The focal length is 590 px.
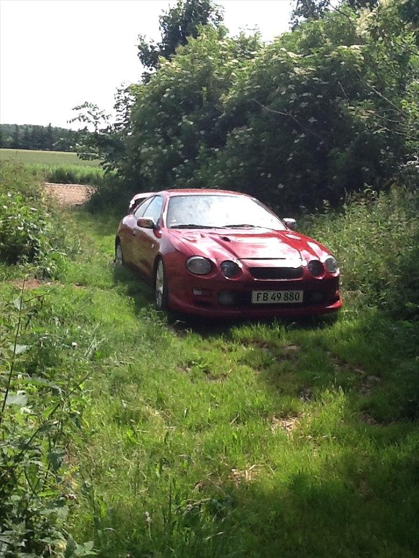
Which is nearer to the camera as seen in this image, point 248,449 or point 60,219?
point 248,449

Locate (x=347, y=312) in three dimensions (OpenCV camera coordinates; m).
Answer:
(1.45, 0.35, 6.20)

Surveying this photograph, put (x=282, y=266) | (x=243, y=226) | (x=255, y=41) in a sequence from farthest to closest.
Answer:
1. (x=255, y=41)
2. (x=243, y=226)
3. (x=282, y=266)

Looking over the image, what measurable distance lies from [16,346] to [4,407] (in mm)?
255

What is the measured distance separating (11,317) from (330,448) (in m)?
2.84

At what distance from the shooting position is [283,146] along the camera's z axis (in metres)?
12.5

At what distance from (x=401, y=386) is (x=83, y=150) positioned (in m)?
18.5

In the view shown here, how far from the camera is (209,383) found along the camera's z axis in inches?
169

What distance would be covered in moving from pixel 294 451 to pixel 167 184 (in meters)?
14.3

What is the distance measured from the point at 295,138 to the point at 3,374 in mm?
10013

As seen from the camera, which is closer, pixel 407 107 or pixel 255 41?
pixel 407 107

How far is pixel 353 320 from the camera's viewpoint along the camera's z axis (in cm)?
595

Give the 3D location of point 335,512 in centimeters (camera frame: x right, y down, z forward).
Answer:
(58, 107, 271)

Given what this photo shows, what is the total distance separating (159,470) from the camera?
297 cm

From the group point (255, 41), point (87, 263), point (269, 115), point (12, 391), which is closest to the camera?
point (12, 391)

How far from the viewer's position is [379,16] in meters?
10.2

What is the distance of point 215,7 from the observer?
1319 inches

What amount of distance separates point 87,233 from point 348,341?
9.27 meters

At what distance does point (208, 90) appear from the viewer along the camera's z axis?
17.1m

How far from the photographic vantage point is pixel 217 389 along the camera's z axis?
419 centimetres

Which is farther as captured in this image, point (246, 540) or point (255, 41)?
point (255, 41)

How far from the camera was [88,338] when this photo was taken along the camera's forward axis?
468 cm

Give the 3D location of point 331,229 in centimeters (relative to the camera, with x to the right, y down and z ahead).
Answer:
(199, -81, 966)
